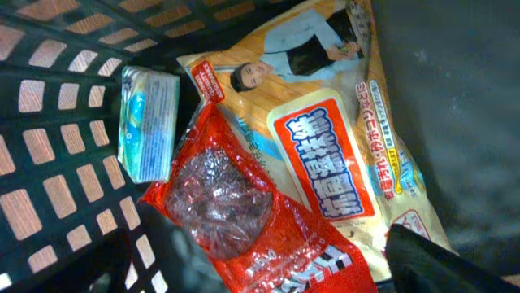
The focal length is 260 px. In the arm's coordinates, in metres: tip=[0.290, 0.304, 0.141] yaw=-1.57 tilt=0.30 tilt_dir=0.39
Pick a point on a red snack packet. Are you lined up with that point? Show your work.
Red snack packet: at (244, 215)
Spot straight below the gripper: (274, 173)
Gap right in the picture ≈ -0.018 m
Gap up in the picture ≈ -0.025 m
Picture right, in the arm's axes = (cos(yaw), sin(yaw)) = (cos(-1.57), sin(-1.57)) = (0.001, -1.000)
Picture up, in the arm's axes = (-sin(yaw), cos(yaw)) = (1.000, 0.001)
Move = gap right · picture right + gap up · picture up = -0.018 · (0.001, -1.000) + (-0.025) · (1.000, 0.001) = (-0.025, 0.018) m
New position = tip + move = (0.290, 0.304) + (-0.025, 0.018) = (0.265, 0.322) m
Length of the move = √((-0.025)² + 0.018²) = 0.031 m
Lined up (within 0.02 m)? 0.031 ≥ 0.02, so no
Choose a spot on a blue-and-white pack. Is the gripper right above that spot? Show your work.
Blue-and-white pack: at (148, 122)
Spot straight below the gripper: (274, 173)
Gap right in the picture ≈ -0.081 m
Gap up in the picture ≈ 0.035 m
Picture right, in the arm's axes = (cos(yaw), sin(yaw)) = (cos(-1.57), sin(-1.57)) = (0.001, -1.000)
Picture up, in the arm's axes = (-sin(yaw), cos(yaw)) = (1.000, 0.001)
Move = gap right · picture right + gap up · picture up = -0.081 · (0.001, -1.000) + 0.035 · (1.000, 0.001) = (0.035, 0.081) m
New position = tip + move = (0.290, 0.304) + (0.035, 0.081) = (0.325, 0.385) m
Length of the move = √(0.035² + 0.081²) = 0.088 m
Lined up (within 0.02 m)? 0.088 ≥ 0.02, so no
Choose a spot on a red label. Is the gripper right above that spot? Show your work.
Red label: at (325, 138)
Spot straight below the gripper: (274, 173)
Gap right in the picture ≈ 0.033 m
Gap up in the picture ≈ 0.025 m
Picture right, in the arm's axes = (cos(yaw), sin(yaw)) = (cos(-1.57), sin(-1.57)) = (0.001, -1.000)
Picture up, in the arm's axes = (-sin(yaw), cos(yaw)) = (1.000, 0.001)
Move = gap right · picture right + gap up · picture up = 0.033 · (0.001, -1.000) + 0.025 · (1.000, 0.001) = (0.025, -0.033) m
New position = tip + move = (0.290, 0.304) + (0.025, -0.033) = (0.315, 0.271) m
Length of the move = √(0.025² + (-0.033)²) = 0.041 m
Lined up (within 0.02 m)? 0.041 ≥ 0.02, so no
